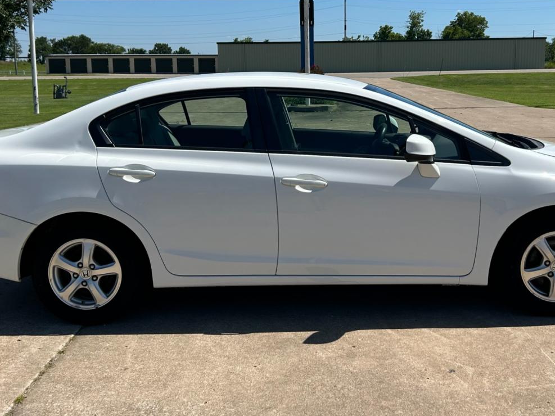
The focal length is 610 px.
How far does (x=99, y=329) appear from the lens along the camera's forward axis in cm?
401

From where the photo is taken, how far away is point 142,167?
3834mm

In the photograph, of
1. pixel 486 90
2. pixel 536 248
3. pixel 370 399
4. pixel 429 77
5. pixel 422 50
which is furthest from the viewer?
pixel 422 50

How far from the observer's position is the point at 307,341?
3772 millimetres

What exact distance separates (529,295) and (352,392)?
1.51 metres

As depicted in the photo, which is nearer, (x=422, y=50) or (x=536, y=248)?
(x=536, y=248)

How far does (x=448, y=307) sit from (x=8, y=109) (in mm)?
24756

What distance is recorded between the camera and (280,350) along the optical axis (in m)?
3.67

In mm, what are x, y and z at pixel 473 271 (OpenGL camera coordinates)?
(1254, -404, -3880)

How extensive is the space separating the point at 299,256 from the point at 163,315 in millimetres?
1081

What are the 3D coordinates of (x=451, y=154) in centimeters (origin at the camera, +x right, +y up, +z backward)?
(112, 35, -386)

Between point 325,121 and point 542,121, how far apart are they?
1371cm

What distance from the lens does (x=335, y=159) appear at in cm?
382

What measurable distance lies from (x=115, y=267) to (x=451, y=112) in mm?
16325

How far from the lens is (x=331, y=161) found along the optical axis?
12.5 feet

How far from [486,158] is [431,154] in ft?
1.44

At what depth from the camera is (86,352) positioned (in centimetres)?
369

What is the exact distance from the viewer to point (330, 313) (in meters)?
4.20

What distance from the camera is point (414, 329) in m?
3.92

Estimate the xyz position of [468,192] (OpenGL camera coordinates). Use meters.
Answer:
(1.19, 0.10, -3.75)

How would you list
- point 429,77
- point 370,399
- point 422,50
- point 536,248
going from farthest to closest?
point 422,50, point 429,77, point 536,248, point 370,399

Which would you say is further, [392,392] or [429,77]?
[429,77]

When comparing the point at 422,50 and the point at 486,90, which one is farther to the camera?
the point at 422,50
